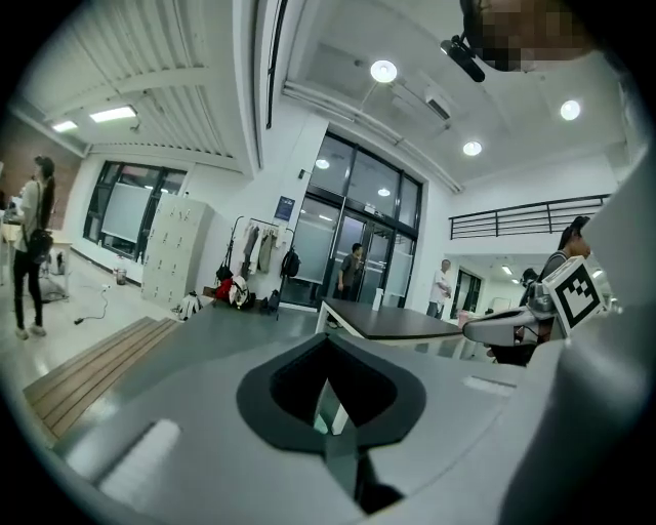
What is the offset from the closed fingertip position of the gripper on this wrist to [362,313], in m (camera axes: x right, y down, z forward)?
(0.253, 0.359, 1.000)

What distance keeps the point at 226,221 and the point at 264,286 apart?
140.9cm

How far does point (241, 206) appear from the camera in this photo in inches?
102.86

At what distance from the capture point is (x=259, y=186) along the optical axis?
8.944 ft

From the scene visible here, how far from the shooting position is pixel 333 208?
3.648m

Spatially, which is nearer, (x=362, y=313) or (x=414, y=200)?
(x=362, y=313)

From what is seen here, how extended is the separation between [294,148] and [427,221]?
4357 millimetres

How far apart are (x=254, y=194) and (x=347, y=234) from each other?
2.288m

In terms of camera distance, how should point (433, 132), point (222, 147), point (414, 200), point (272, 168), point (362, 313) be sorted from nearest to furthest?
point (362, 313), point (222, 147), point (272, 168), point (433, 132), point (414, 200)

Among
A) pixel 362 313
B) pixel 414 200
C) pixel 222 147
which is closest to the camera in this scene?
pixel 362 313

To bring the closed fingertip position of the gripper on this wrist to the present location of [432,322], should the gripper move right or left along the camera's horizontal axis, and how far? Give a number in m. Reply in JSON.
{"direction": "right", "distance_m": 0.933}

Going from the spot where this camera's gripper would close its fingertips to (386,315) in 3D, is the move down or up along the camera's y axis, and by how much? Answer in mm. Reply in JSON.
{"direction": "down", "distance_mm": 416}

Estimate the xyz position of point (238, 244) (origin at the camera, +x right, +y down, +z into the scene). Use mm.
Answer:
(-1459, -225, 2330)

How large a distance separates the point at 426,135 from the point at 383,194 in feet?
7.711

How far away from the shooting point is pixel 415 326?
98.0 centimetres

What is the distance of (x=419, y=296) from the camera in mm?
4267

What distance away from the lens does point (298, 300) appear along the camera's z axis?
133.45 inches

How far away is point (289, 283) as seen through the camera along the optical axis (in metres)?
3.312

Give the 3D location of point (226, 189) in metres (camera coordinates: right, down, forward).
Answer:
(-1.921, -1.311, 2.490)

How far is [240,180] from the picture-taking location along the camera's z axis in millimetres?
2583

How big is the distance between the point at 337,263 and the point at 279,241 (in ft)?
5.215

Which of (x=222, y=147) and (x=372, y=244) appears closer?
(x=222, y=147)

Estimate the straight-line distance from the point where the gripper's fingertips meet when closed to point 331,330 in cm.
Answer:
268.2

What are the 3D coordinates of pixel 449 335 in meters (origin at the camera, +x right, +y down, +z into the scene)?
(0.909, 0.579, 0.908)

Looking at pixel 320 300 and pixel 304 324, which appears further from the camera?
pixel 320 300

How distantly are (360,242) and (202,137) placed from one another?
4.005 m

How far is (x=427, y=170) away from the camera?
436.3 cm
